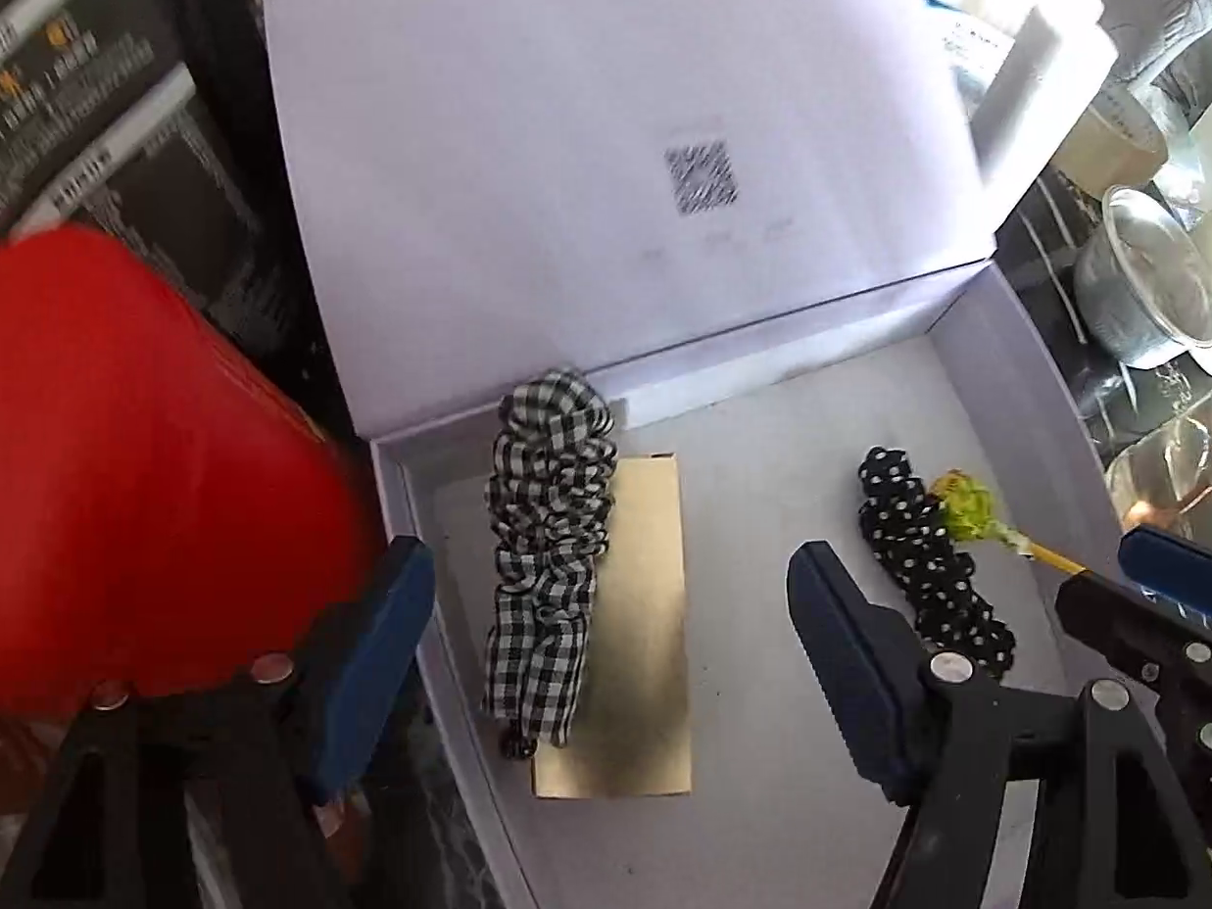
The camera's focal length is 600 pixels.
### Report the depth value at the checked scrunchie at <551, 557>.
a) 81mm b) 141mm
b) 141mm

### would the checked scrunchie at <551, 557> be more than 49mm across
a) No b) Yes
a) No

